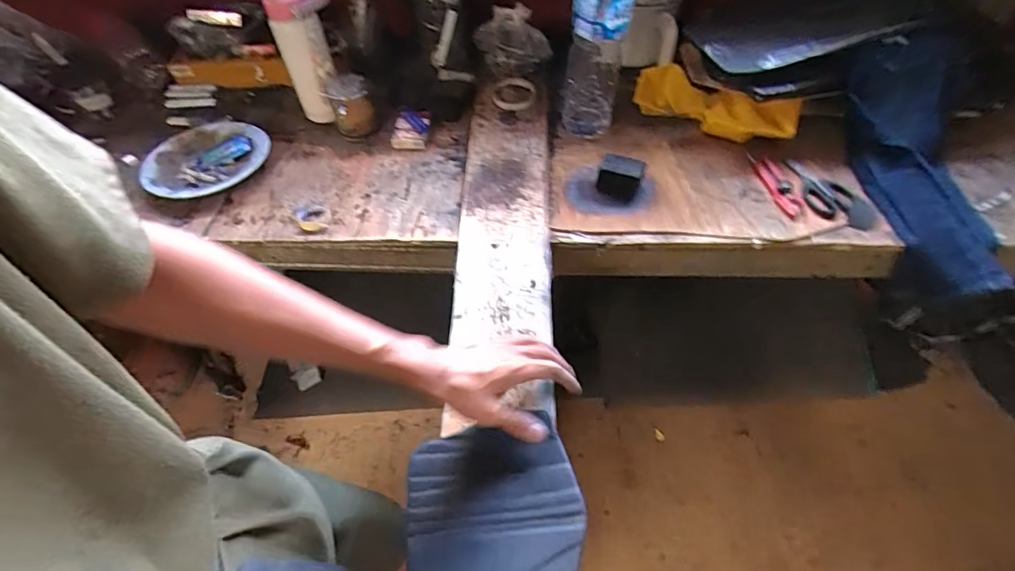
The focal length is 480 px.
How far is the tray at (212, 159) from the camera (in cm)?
81.1
